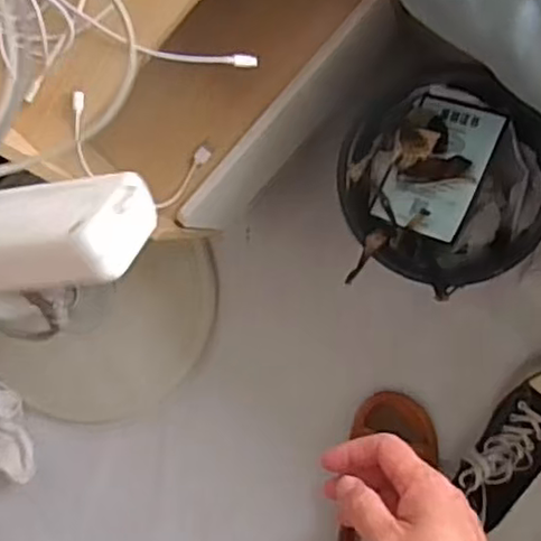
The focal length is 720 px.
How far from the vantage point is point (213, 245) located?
1.064m

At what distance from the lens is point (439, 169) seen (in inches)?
29.60

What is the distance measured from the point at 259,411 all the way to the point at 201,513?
0.173 m

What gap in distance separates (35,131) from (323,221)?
17.95 inches

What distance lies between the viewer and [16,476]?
1.136 m

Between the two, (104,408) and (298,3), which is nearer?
(298,3)

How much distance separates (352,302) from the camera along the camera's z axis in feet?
3.384

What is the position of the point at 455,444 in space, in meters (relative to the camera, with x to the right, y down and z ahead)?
(0.260, 0.243, 1.009)

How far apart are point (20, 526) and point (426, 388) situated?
65.1 centimetres

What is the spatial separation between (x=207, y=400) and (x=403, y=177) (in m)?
0.508

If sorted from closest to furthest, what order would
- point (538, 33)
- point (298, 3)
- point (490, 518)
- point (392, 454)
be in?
point (392, 454), point (538, 33), point (298, 3), point (490, 518)

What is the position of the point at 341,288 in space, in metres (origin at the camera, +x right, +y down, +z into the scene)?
(0.102, 0.025, 1.033)

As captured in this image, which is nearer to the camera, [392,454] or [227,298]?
[392,454]

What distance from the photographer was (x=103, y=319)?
1.086 meters

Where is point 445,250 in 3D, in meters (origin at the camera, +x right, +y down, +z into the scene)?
(0.185, -0.021, 0.750)

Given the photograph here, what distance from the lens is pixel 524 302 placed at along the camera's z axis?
3.184 ft

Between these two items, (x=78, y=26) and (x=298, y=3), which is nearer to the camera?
(x=78, y=26)

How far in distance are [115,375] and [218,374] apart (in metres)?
0.150

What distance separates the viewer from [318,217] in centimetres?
101.4

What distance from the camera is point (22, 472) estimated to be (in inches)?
44.73

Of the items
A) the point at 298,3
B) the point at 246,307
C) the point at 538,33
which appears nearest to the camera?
the point at 538,33

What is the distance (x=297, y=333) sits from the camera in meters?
1.066

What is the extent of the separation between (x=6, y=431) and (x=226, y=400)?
324 mm
